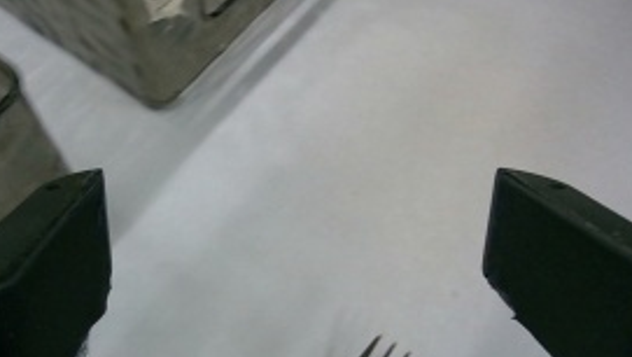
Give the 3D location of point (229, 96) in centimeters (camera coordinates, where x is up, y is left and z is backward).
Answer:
(3.9, 4.1, -23.7)

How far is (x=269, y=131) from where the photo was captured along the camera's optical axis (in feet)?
0.759

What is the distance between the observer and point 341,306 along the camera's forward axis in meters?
0.201

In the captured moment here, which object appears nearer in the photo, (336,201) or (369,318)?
(369,318)

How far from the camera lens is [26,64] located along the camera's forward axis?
232mm

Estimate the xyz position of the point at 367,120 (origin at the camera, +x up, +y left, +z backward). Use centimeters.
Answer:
(2.7, -2.3, -24.1)

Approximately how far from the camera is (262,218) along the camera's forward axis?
21.3cm

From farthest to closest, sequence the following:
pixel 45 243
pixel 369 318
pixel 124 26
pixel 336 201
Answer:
1. pixel 336 201
2. pixel 369 318
3. pixel 124 26
4. pixel 45 243

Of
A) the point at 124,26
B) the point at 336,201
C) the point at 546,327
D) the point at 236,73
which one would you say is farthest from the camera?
the point at 236,73

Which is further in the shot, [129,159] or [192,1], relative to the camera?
[129,159]

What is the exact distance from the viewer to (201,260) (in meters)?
0.201

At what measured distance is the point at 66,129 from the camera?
0.719 feet

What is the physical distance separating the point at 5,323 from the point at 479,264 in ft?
0.617

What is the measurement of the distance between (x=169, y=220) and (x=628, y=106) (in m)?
0.225

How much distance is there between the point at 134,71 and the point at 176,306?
0.327 feet

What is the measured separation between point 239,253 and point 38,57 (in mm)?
142

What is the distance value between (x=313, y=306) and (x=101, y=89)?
14.0cm

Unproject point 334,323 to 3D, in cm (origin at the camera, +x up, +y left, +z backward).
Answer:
(-5.5, -0.6, -19.7)

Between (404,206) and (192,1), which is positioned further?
(404,206)

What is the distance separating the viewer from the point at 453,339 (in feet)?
0.659

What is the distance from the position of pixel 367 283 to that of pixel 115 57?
0.141m

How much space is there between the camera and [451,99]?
0.252 m

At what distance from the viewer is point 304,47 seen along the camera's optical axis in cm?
25.6
